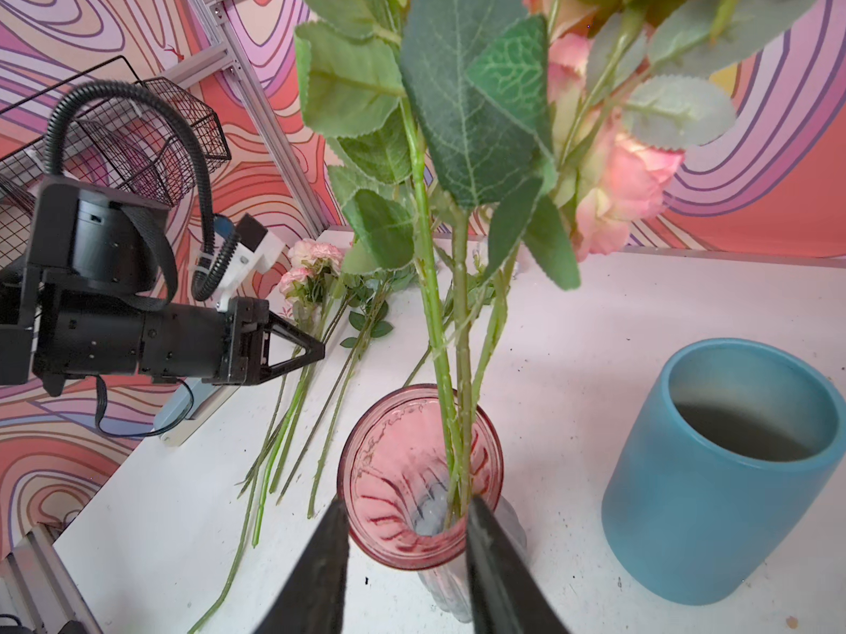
(1) Someone behind the camera has a finger on the teal cup. Should I tell them to slide it right or left to reach the vase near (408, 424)?
Solution: left
(2) Is the teal cup's pixel x-coordinate less than half the image width?
Solution: no
